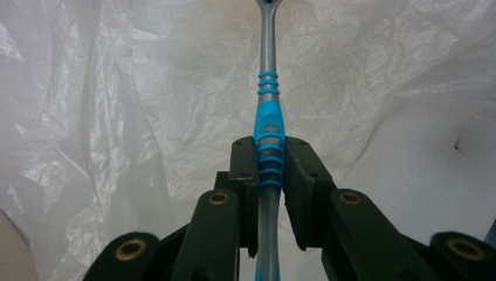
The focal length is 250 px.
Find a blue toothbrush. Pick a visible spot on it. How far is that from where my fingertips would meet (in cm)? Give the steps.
Where the fingertips would meet: at (269, 157), depth ≈ 11.4 cm
Blue toothbrush: at (269, 137), depth ≈ 9.5 cm
Forward = object depth - fingertip depth = 9.5 - 11.4 = -1.9 cm
Right of the fingertips ≈ -0.1 cm
Down from the fingertips ≈ -0.9 cm
Straight-line distance = √(forward² + right² + down²) = √((-1.9)² + (-0.1)² + (-0.9)²) = 2.1 cm
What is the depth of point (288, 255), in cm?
18.0
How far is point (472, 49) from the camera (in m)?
0.235
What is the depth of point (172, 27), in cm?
24.0
